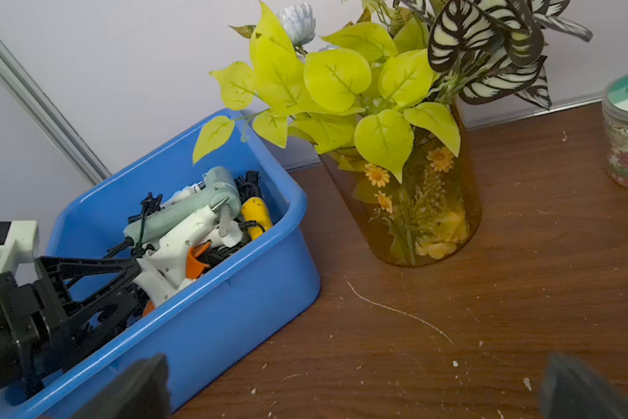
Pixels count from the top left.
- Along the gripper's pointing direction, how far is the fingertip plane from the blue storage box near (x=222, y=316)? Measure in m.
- 0.226 metres
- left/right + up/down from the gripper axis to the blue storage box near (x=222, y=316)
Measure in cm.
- 12.3 centimetres left, then 22.6 centimetres down
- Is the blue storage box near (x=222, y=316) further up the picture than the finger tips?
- yes
